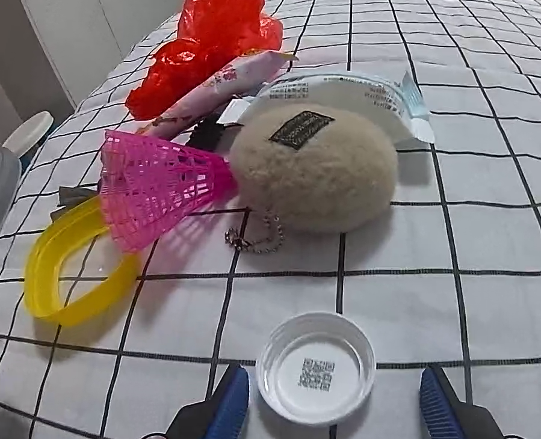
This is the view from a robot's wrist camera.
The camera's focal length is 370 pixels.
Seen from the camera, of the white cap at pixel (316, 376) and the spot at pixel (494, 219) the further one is the spot at pixel (494, 219).
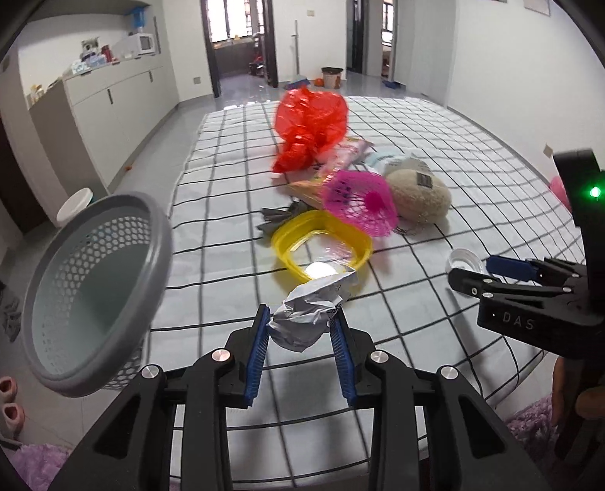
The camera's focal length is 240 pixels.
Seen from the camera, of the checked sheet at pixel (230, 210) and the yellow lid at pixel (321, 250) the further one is the checked sheet.
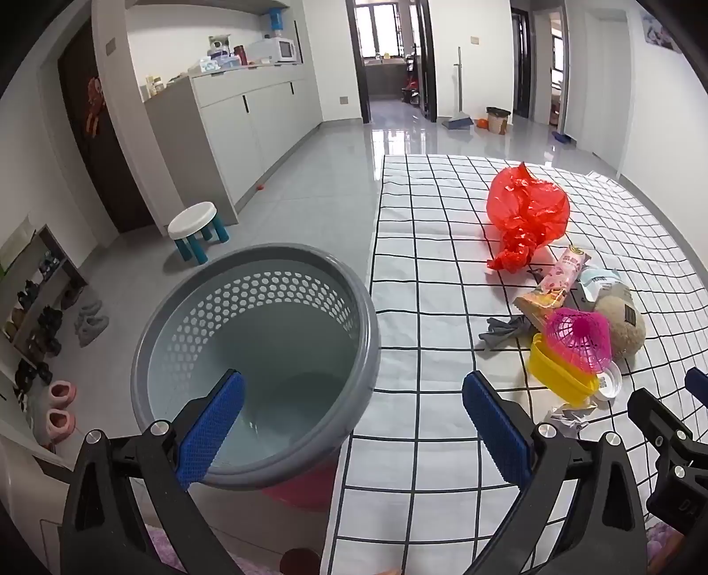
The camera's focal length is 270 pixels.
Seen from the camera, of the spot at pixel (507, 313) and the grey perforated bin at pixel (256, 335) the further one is the grey perforated bin at pixel (256, 335).
